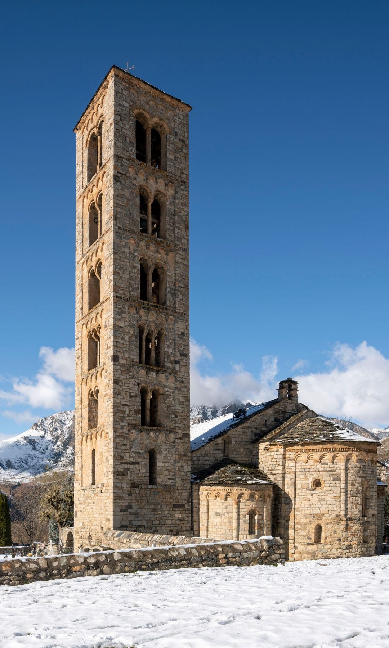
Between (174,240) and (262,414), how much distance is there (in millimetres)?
10872

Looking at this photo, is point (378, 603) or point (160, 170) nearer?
point (378, 603)

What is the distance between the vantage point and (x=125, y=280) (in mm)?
28844

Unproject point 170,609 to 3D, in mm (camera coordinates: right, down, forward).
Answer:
(-374, 4390, 8898)

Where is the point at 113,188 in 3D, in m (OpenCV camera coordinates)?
(-4.13, -6.90, 29.42)

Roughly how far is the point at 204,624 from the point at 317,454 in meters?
20.1

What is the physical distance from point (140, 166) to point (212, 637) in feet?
88.3

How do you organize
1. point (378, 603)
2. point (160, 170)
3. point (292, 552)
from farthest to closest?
1. point (160, 170)
2. point (292, 552)
3. point (378, 603)

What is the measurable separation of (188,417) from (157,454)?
2.67m

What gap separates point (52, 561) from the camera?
11961 mm

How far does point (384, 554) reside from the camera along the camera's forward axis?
28391mm

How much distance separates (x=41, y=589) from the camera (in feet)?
35.3

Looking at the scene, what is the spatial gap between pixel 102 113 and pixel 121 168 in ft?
14.1

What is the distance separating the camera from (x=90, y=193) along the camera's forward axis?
32.7 m

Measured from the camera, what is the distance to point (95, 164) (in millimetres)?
34125

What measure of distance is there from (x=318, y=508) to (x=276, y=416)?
7387mm

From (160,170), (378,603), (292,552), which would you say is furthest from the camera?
(160,170)

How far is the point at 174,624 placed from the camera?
7898mm

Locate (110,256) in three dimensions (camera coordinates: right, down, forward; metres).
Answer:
(-4.21, -3.36, 28.95)

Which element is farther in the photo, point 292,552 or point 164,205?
point 164,205

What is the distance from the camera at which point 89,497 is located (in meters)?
28.8

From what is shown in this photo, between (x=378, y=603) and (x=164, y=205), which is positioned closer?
(x=378, y=603)

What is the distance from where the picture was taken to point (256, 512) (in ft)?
89.7
